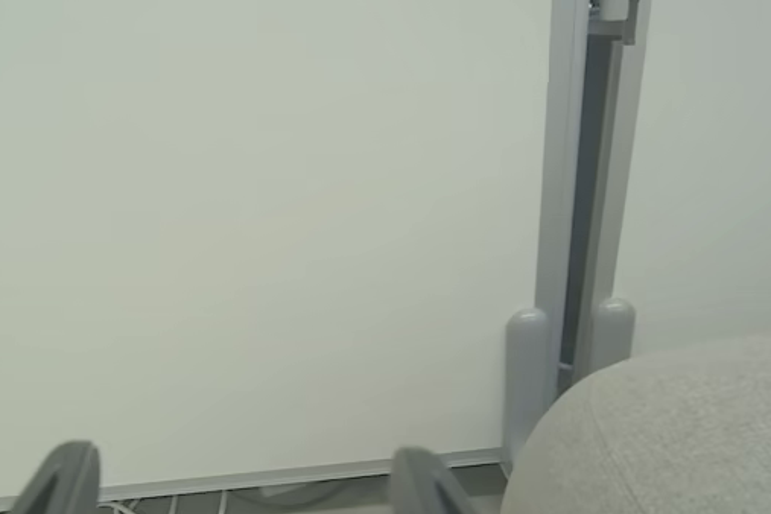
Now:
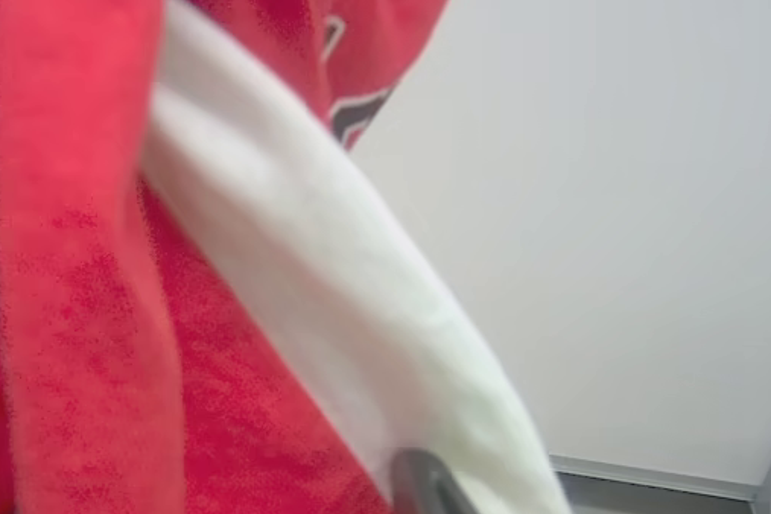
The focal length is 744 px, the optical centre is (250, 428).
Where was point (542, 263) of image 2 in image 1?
[264, 297]
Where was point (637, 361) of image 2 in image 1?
[369, 363]
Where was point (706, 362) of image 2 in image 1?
[423, 351]
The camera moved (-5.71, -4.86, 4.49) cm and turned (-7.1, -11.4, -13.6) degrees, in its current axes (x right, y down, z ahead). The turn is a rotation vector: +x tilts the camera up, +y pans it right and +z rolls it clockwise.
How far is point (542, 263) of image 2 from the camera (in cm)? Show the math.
Match in image 1: (264, 297)
Lens distortion: small
Without the rotation = (264, 297) rotated by (7.1, 11.4, 13.6) degrees = (460, 220)
Parallax in x = 460 - 542 = -82 px
Pixels from centre = 460 - 250 = 210 px
Depth = (focal length * move right - pixels from centre * move ahead) / parallax = (744 * (-5.71) - 210 * 4.49) / (-82) = (-4248.24 - 942.9) / (-82) = -5191.14 / (-82) = 63.3 cm
